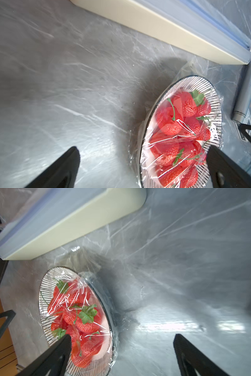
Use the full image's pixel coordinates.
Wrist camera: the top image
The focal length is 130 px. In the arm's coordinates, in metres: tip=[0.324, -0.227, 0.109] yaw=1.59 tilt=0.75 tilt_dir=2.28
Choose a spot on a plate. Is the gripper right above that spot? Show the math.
Plate: at (198, 82)
Going straight down, the gripper lands at: (103, 120)
Offset right in the picture ≈ 0.145 m
Offset up in the picture ≈ 0.042 m
Picture right, in the arm's axes = (cos(yaw), sin(yaw)) = (cos(1.59), sin(1.59)) = (-0.019, 1.000)
Picture up, in the arm's axes = (-sin(yaw), cos(yaw)) = (-1.000, -0.019)
Move = offset right * picture right + offset up * picture up = 0.145 * (-0.019, 1.000) + 0.042 * (-1.000, -0.019) = (-0.045, 0.144) m
New position = tip + move = (0.324, -0.227) + (-0.045, 0.144) = (0.279, -0.083) m
Length of the move = sqrt((-0.045)^2 + 0.144^2) = 0.151 m
Lined up (within 0.02 m)? 0.151 >= 0.02, so no
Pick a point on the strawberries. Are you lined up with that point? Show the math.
Strawberries: at (186, 103)
Going straight down, the gripper lands at: (103, 120)
Offset right in the picture ≈ 0.113 m
Offset up in the picture ≈ 0.014 m
Picture right, in the arm's axes = (cos(yaw), sin(yaw)) = (cos(1.59), sin(1.59)) = (-0.019, 1.000)
Picture up, in the arm's axes = (-sin(yaw), cos(yaw)) = (-1.000, -0.019)
Move = offset right * picture right + offset up * picture up = 0.113 * (-0.019, 1.000) + 0.014 * (-1.000, -0.019) = (-0.016, 0.113) m
New position = tip + move = (0.324, -0.227) + (-0.016, 0.113) = (0.308, -0.114) m
Length of the move = sqrt((-0.016)^2 + 0.113^2) = 0.114 m
Lined up (within 0.02 m)? 0.114 >= 0.02, so no
